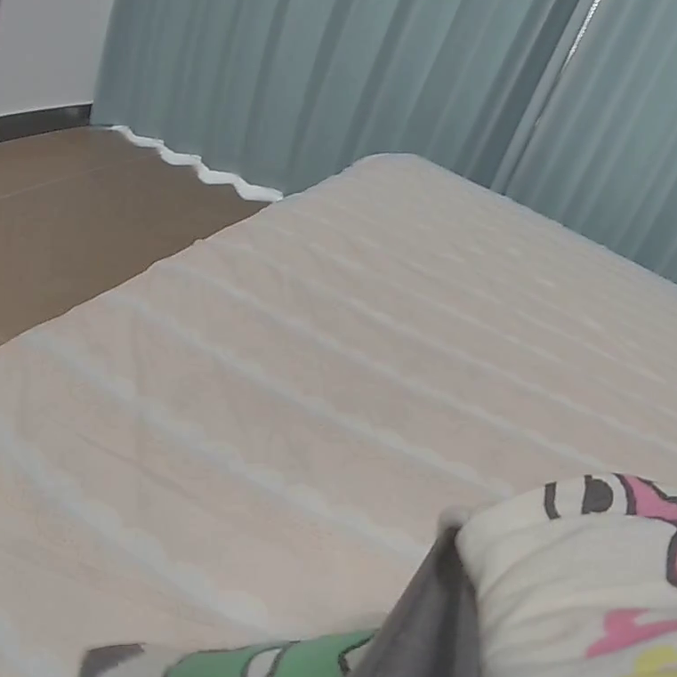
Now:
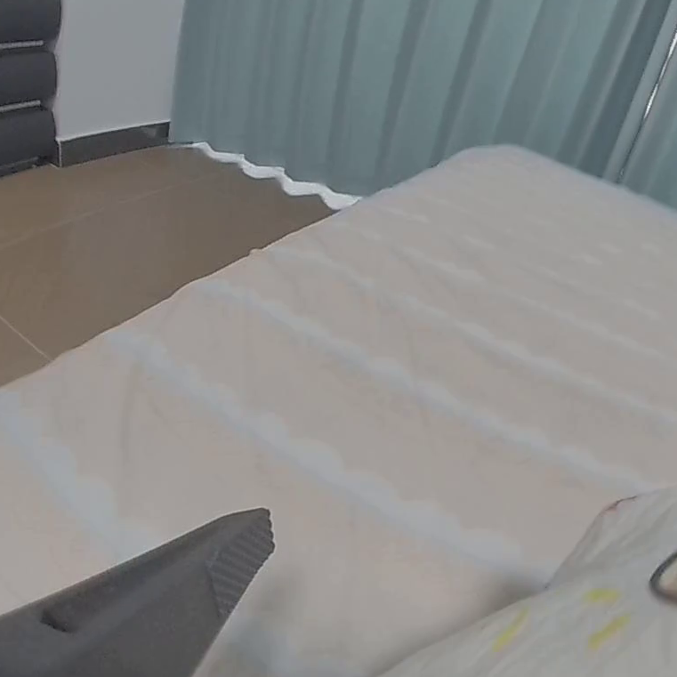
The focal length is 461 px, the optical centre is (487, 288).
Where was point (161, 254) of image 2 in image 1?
[85, 236]
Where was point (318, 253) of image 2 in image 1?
[244, 246]
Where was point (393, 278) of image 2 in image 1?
[299, 266]
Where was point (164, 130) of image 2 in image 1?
[86, 111]
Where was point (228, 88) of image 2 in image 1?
[152, 75]
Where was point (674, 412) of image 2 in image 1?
[491, 365]
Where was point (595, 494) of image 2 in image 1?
[421, 405]
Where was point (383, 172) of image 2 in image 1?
[295, 166]
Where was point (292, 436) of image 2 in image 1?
[233, 360]
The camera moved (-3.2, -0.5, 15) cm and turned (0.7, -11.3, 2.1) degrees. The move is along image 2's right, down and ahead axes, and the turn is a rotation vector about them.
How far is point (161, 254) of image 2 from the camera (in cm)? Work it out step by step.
In image 1: (85, 236)
Lens distortion: too large to triangulate
Depth by eye ~ 98.8 cm
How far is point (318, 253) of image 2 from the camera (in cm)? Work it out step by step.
In image 1: (244, 246)
Lens distortion: too large to triangulate
Depth by eye ~ 35.1 cm
